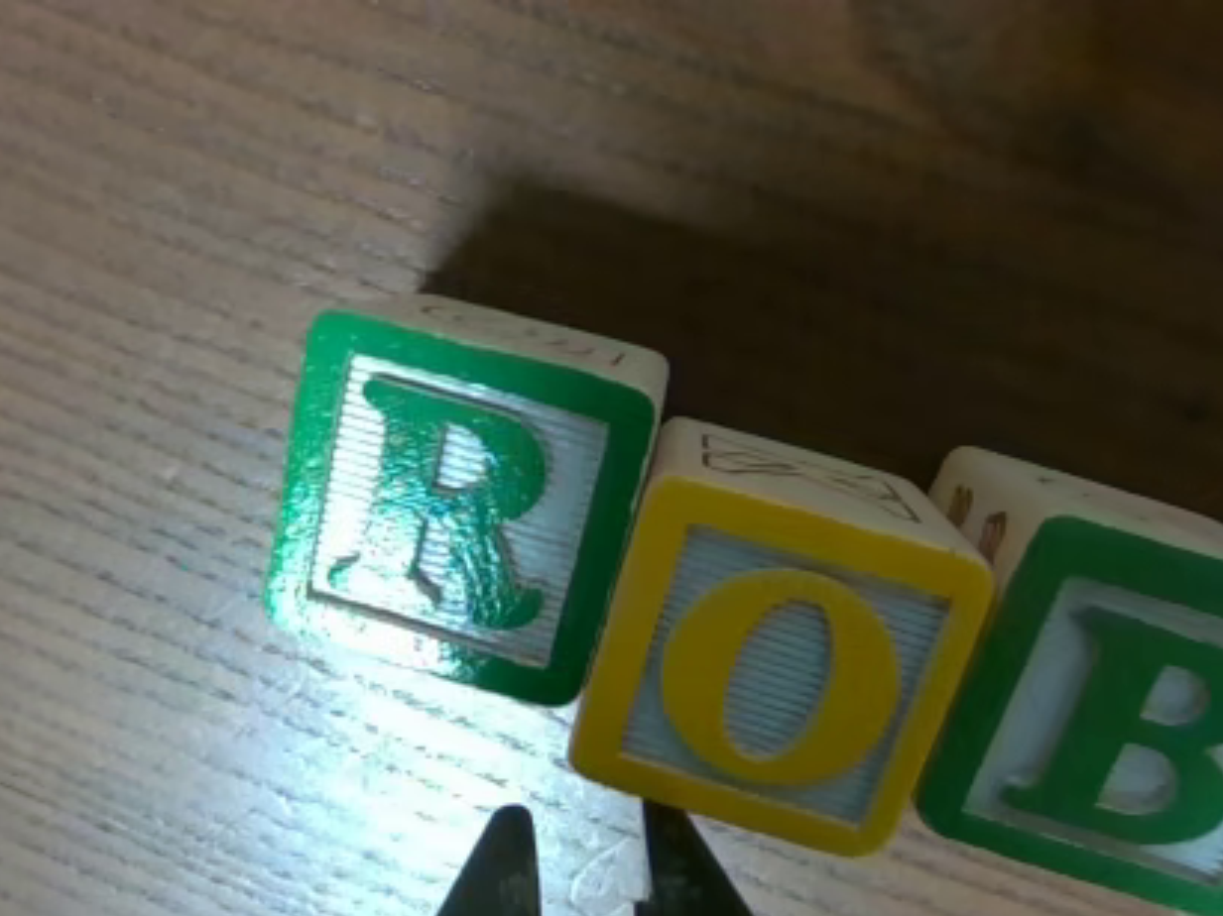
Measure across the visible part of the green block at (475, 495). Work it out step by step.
True size ≈ 3.0 cm
Edges: (289, 446), (625, 535)
Size in the image = √((625 - 289)² + (535 - 446)²) = 348 px
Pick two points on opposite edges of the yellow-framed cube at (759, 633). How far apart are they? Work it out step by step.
True size ≈ 2.9 cm
Edges: (617, 592), (954, 690)
Size in the image = √((954 - 617)² + (690 - 592)²) = 351 px
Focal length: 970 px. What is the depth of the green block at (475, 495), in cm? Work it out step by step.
Distance from the camera = focal length · true size / size in the image = 970 · 3.0 / 348 = 8.4 cm
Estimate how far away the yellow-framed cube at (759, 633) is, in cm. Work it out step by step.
Distance from the camera = focal length · true size / size in the image = 970 · 2.9 / 351 = 8.0 cm
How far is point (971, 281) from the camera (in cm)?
10.0
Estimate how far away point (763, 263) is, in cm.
10.2
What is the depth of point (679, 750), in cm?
8.5
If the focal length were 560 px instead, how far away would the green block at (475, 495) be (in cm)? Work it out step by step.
Distance from the camera = focal length · true size / size in the image = 560 · 3.0 / 348 = 4.8 cm
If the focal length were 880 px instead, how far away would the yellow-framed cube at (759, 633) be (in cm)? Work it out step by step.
Distance from the camera = focal length · true size / size in the image = 880 · 2.9 / 351 = 7.3 cm
